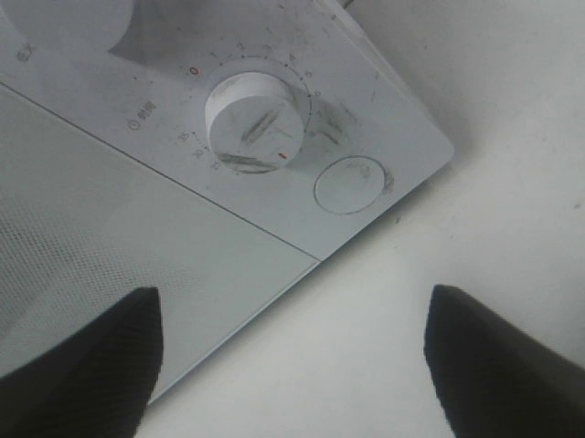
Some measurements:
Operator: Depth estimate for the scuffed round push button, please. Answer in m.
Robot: It's about 0.217 m away.
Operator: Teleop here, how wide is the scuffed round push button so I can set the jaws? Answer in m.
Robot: Looks like 0.034 m.
